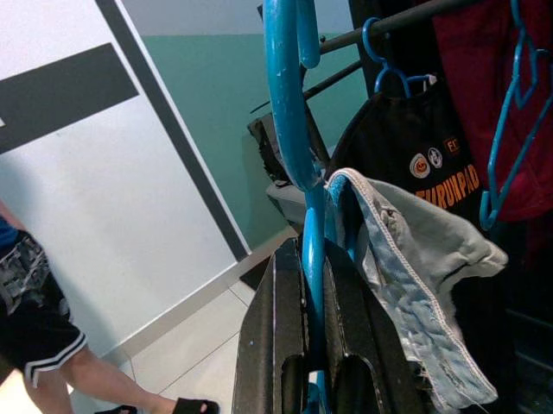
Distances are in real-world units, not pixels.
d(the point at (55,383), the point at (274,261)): 109.5 cm.
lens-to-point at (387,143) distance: 44.6 cm.
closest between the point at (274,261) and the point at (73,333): The point at (274,261).
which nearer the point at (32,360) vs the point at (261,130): The point at (32,360).
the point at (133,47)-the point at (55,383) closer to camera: The point at (55,383).
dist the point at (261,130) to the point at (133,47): 59.5 cm.
